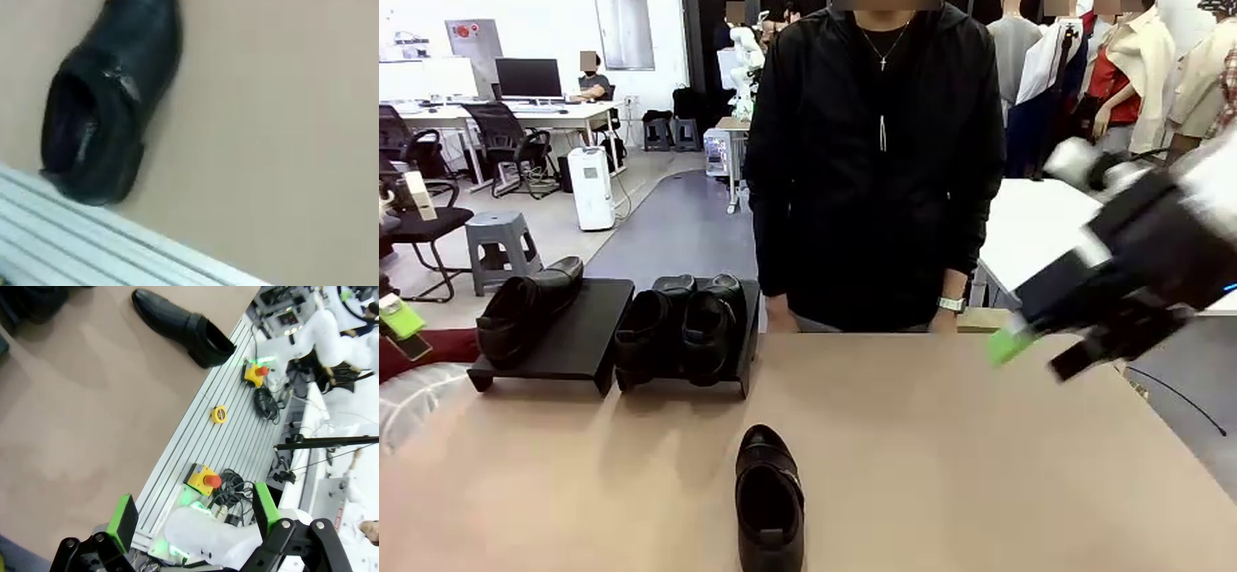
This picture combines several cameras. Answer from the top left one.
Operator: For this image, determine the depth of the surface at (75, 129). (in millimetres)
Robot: 484 mm
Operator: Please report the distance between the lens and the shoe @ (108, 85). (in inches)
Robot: 18.5 in
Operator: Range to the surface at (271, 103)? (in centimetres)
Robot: 49.4 cm
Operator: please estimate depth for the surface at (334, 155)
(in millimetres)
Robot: 464 mm
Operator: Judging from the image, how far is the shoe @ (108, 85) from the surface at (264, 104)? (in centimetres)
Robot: 14.7 cm
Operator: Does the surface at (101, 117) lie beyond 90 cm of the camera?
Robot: no
